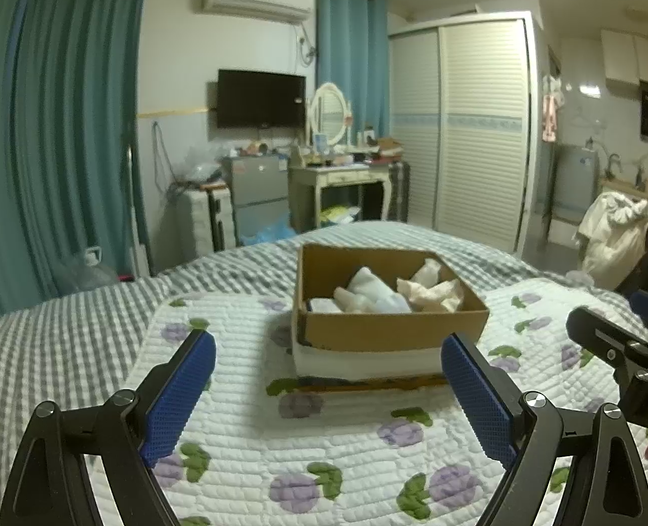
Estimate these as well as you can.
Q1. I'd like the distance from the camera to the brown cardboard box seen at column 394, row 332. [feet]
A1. 1.0 feet

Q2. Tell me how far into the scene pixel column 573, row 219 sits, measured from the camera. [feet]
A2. 8.1 feet

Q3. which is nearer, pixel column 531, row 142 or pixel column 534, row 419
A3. pixel column 534, row 419

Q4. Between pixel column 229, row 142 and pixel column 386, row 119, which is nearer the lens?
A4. pixel column 229, row 142

